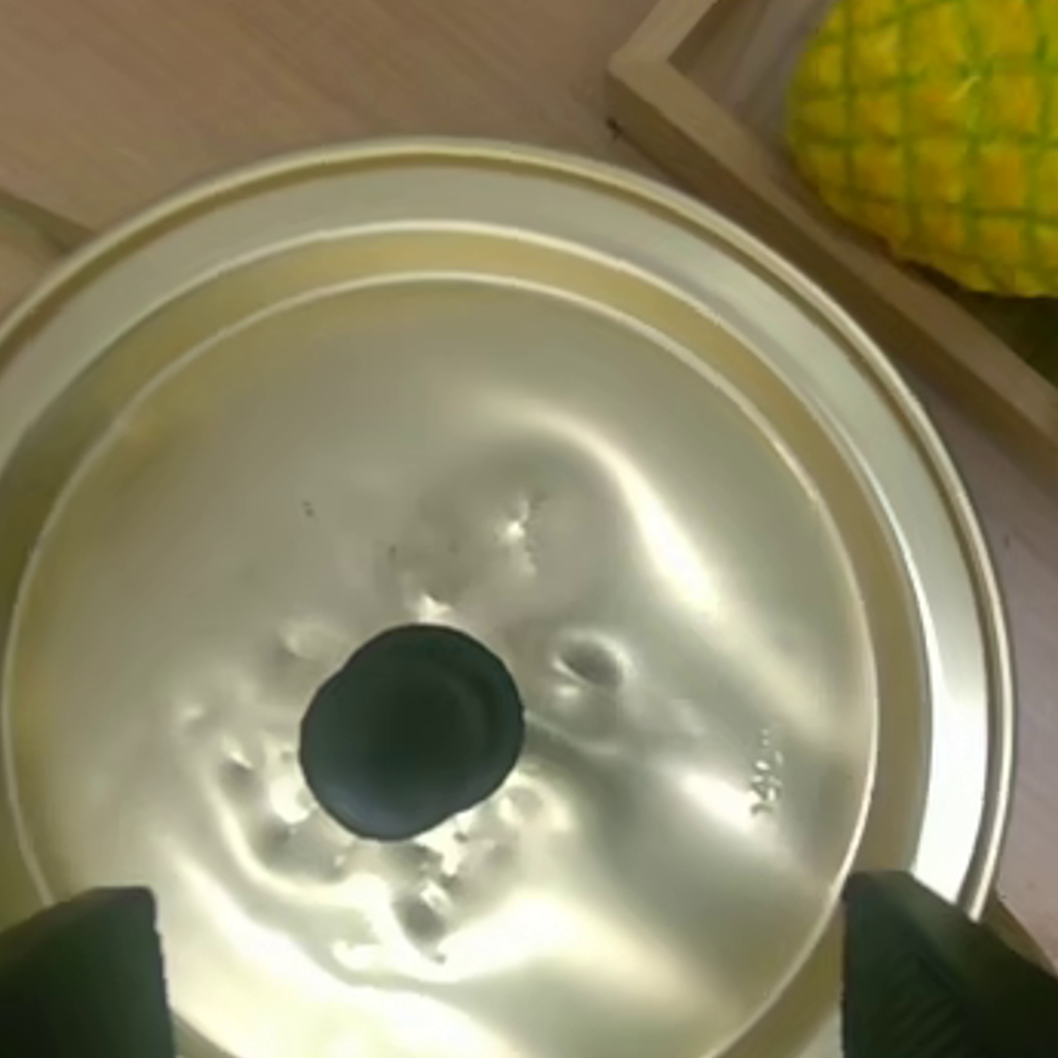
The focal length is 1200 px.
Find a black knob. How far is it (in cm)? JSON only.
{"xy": [412, 731], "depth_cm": 15.1}
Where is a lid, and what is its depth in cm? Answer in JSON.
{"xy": [424, 568], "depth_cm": 17.6}
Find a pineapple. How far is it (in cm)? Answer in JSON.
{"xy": [998, 62], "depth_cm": 18.0}
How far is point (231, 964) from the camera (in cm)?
18.1
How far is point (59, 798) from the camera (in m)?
0.181
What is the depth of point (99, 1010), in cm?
10.7
